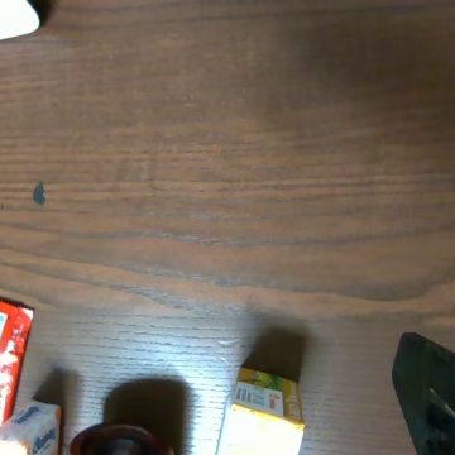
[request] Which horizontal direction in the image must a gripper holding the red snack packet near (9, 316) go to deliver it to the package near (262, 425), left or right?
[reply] right
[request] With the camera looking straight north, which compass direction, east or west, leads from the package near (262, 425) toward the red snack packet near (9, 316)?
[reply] west
